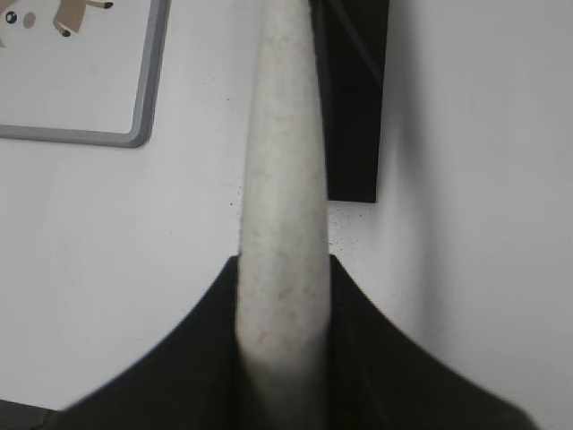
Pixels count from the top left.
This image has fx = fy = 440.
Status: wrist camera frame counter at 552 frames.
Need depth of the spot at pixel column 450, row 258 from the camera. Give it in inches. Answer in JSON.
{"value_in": 10.8}
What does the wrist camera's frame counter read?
The frame counter reads 552 frames.
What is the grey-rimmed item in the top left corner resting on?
It is resting on a plain, pale surface.
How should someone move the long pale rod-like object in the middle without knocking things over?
Hold it firmly and move it slowly, keeping both ends clear of nearby items.
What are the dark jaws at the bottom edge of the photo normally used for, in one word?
Gripping
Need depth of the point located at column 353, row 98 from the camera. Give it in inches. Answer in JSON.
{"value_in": 11.4}
